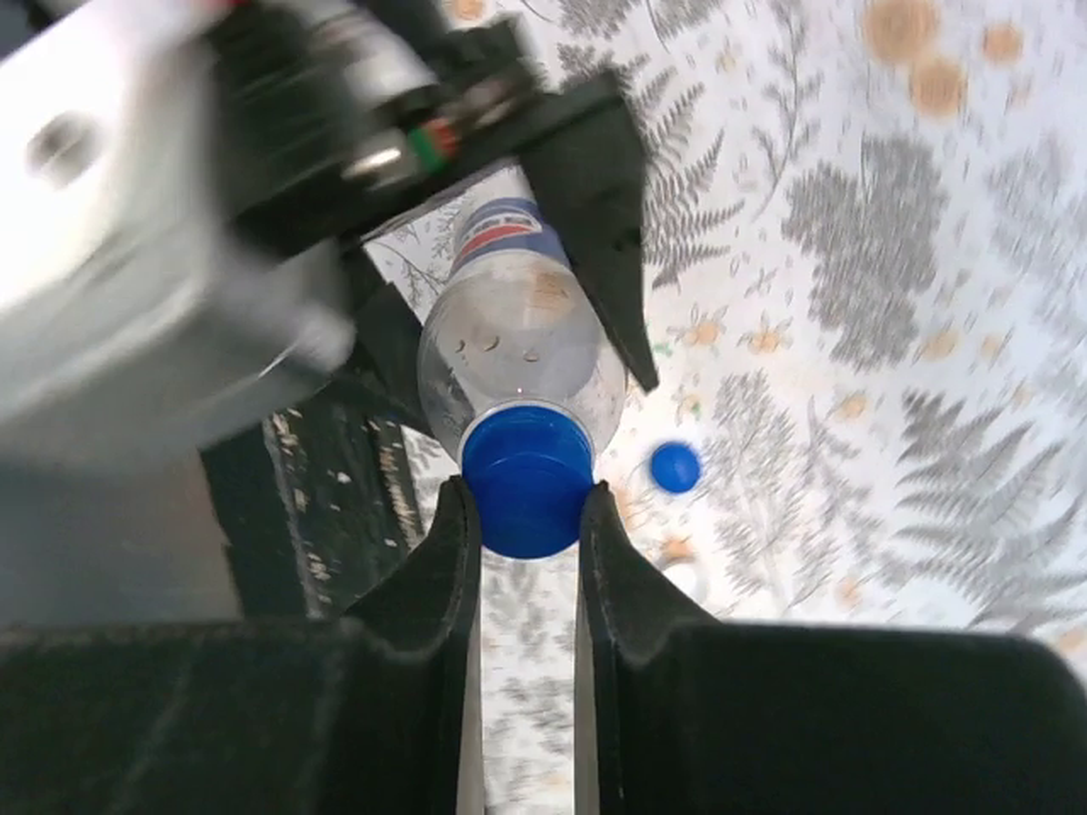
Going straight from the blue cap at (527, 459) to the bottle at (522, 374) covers 0.033 m.
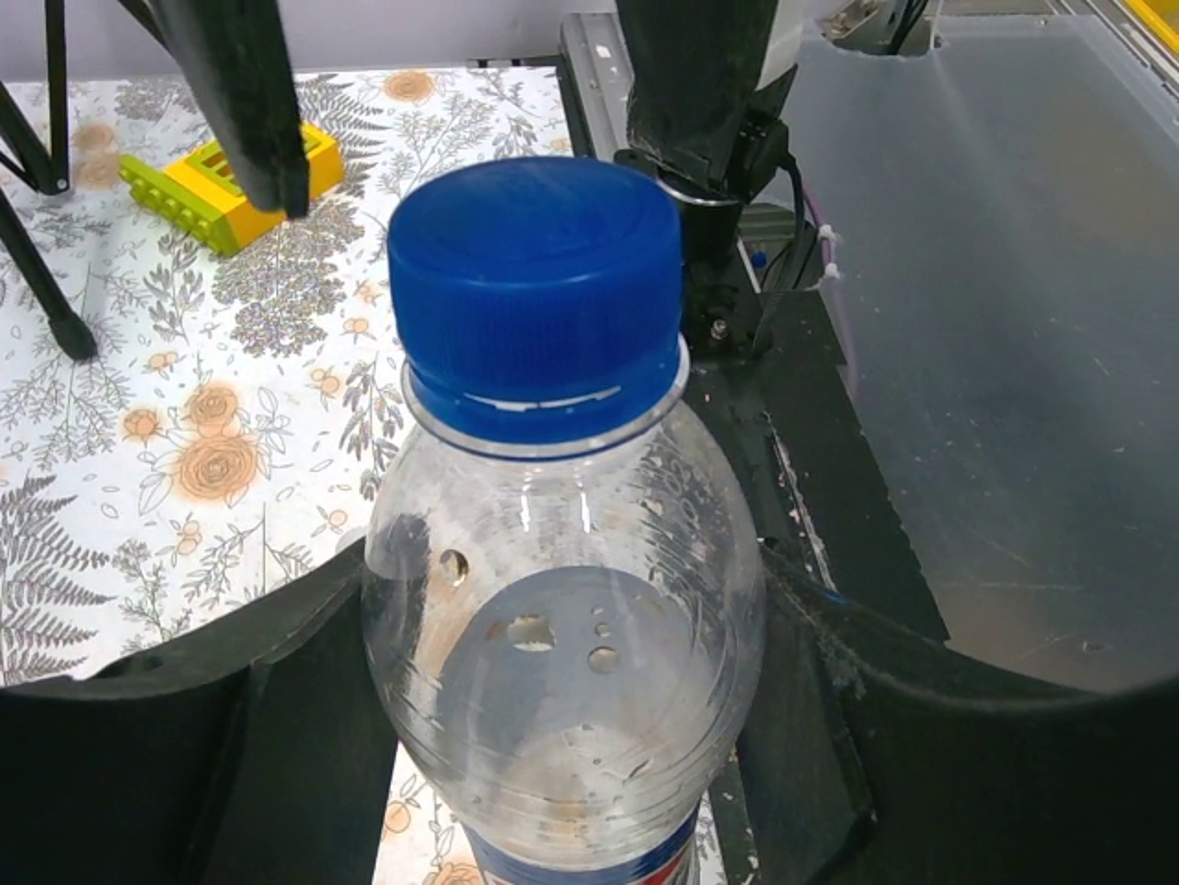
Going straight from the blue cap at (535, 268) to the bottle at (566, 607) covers 0.041 m.
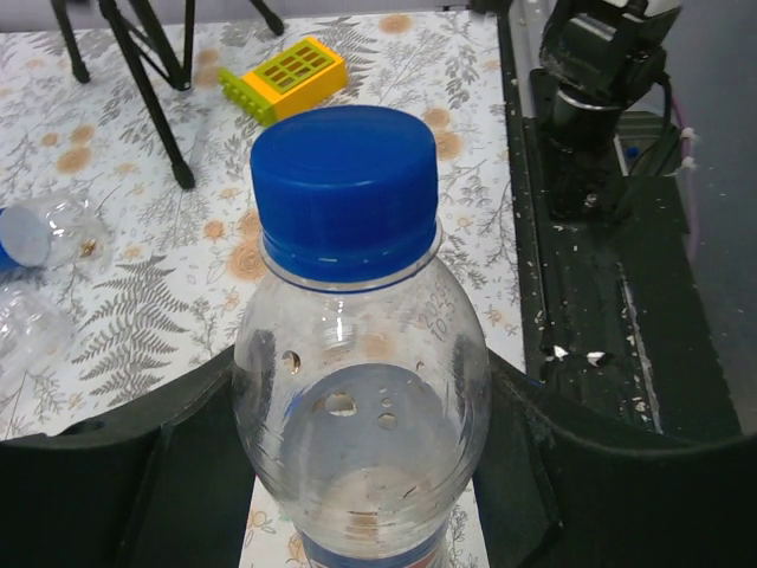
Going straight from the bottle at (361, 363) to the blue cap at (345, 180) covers 0.034 m.
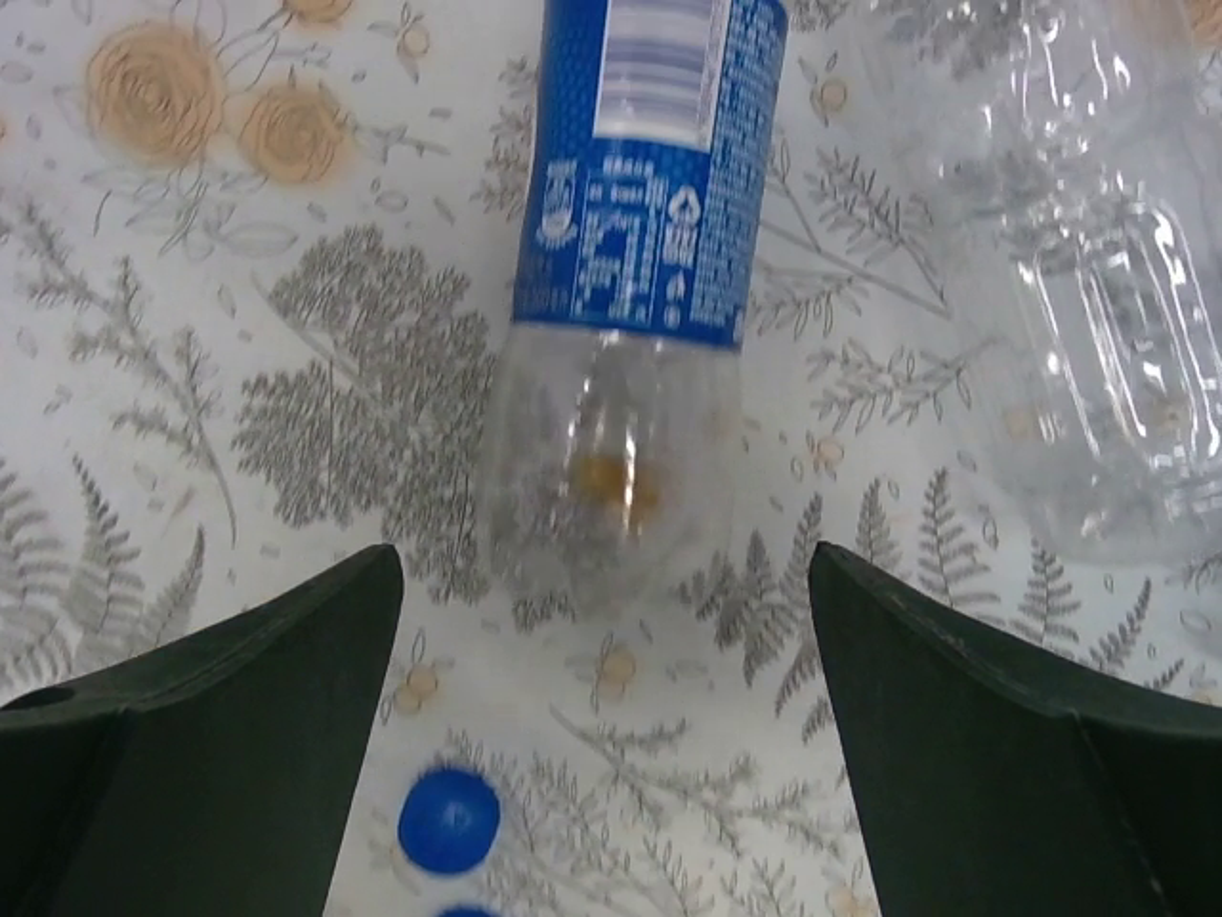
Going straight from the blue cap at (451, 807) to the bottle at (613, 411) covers 0.129 m.
